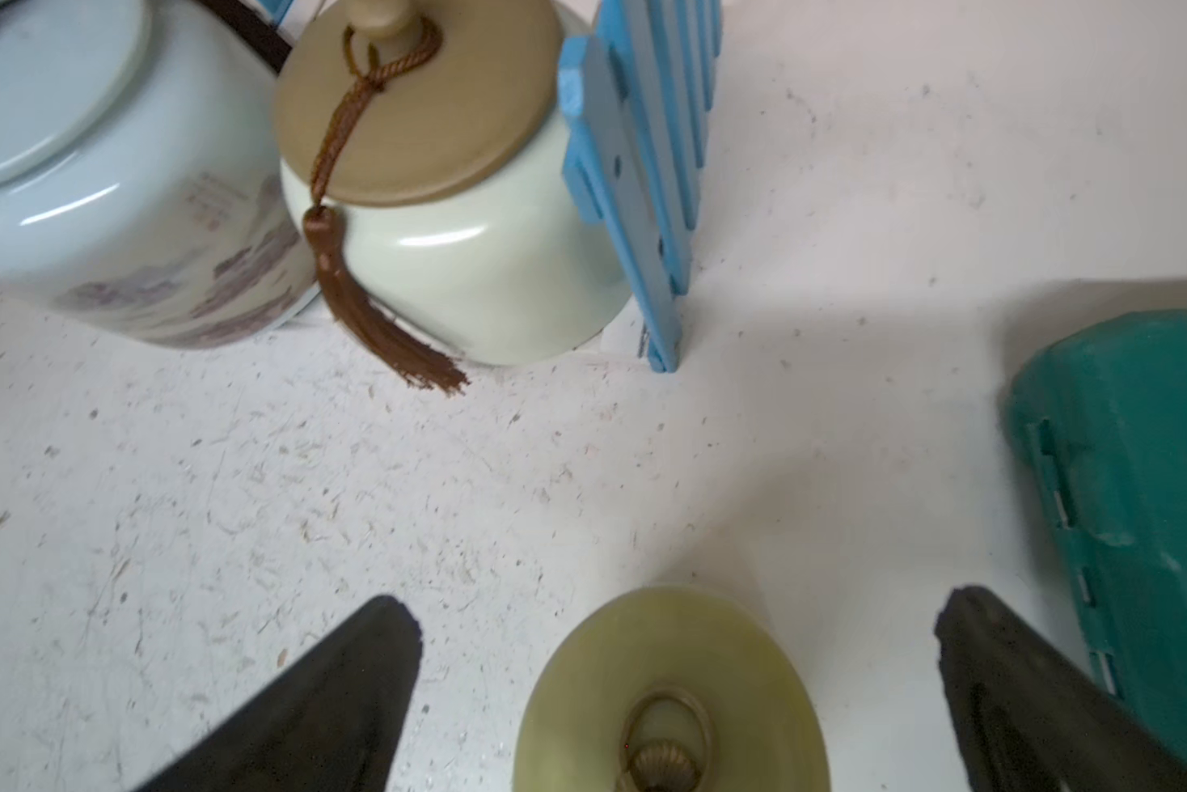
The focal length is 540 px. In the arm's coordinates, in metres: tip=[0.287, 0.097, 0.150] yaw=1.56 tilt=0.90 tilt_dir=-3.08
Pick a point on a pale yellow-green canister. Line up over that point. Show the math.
Pale yellow-green canister: at (669, 701)
Going straight down, the gripper lands at: (690, 616)
Error right in the picture ~ -0.005 m
Error up in the picture ~ -0.017 m
Picture right, in the arm's axes = (cos(yaw), sin(yaw)) = (cos(1.56), sin(1.56)) = (0.011, 1.000)
Picture up, in the arm's axes = (-sin(yaw), cos(yaw)) = (-1.000, 0.011)
Move = error right * picture right + error up * picture up = -0.005 * (0.011, 1.000) + (-0.017) * (-1.000, 0.011) = (0.017, -0.005) m
Target = tip + move = (0.287, 0.097) + (0.017, -0.005) = (0.304, 0.092) m
Distance to move = sqrt(0.017**2 + (-0.005)**2) = 0.018 m
Lined up before the move (within 0.02 m)? 0.018 < 0.02, so yes
